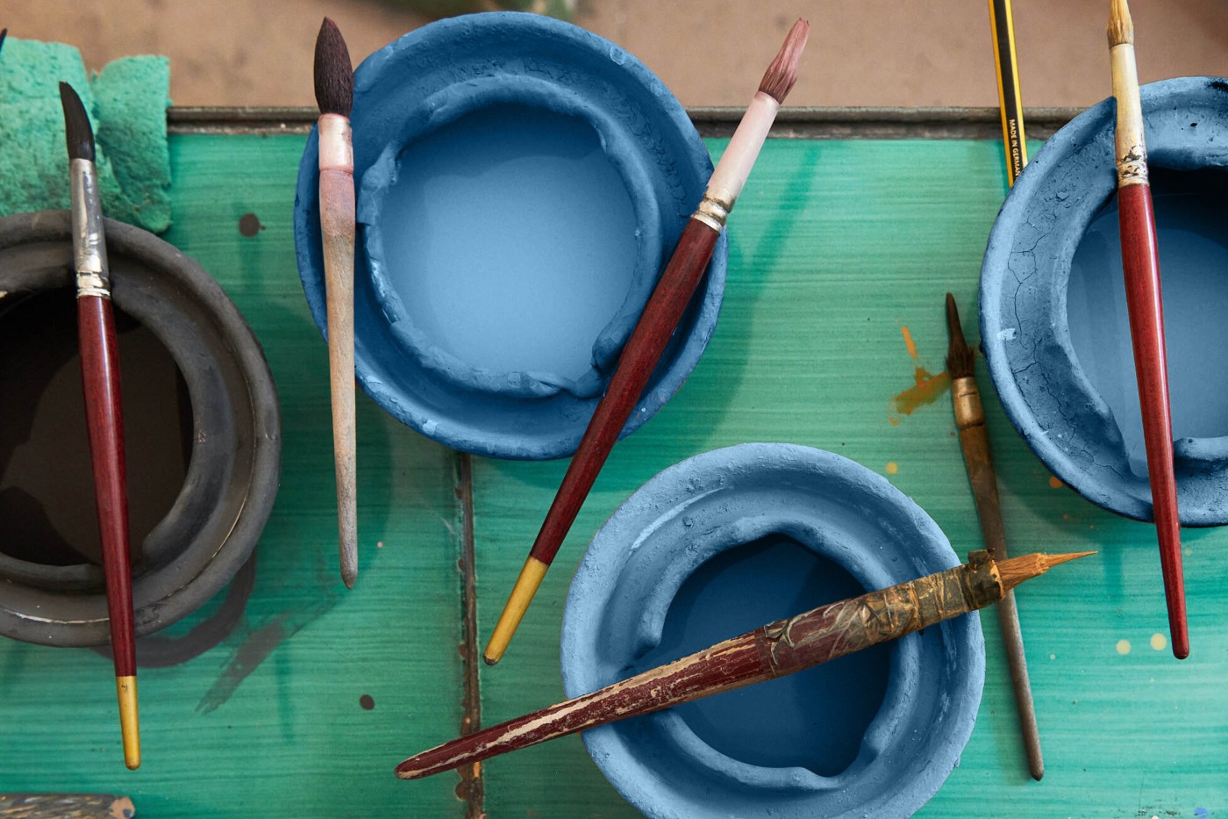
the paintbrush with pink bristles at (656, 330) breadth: 1 centimeter.
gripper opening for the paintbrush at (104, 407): 1 centimeter.
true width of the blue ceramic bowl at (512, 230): 14 centimeters.
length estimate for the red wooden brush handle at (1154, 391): 14 centimeters.
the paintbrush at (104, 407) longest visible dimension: 21 centimeters.
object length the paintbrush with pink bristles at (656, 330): 22 centimeters.
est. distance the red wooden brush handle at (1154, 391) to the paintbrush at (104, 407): 31 centimeters.
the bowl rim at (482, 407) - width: 14 centimeters.
